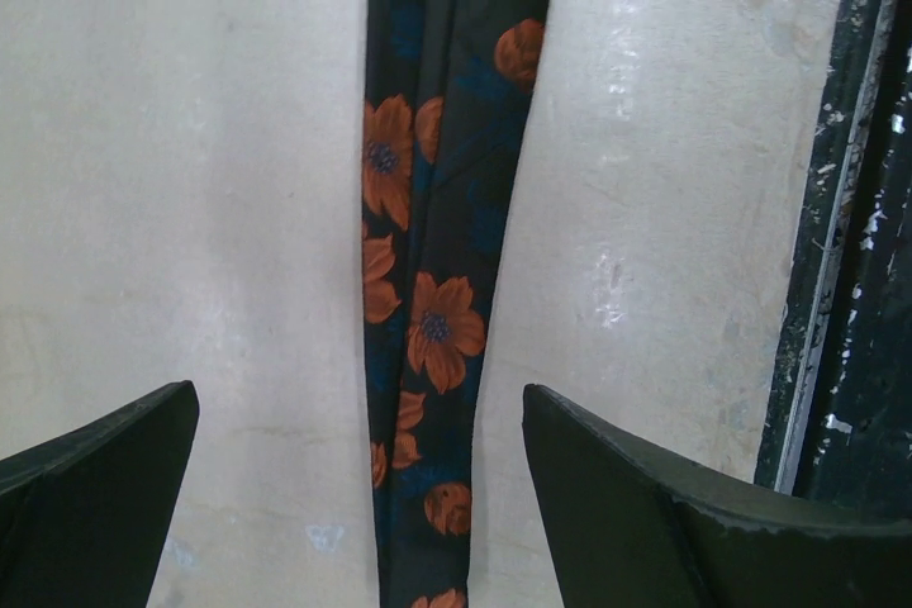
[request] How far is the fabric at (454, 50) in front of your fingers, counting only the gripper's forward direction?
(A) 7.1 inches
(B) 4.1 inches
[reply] (B) 4.1 inches
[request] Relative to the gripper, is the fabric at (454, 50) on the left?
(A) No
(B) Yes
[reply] (A) No
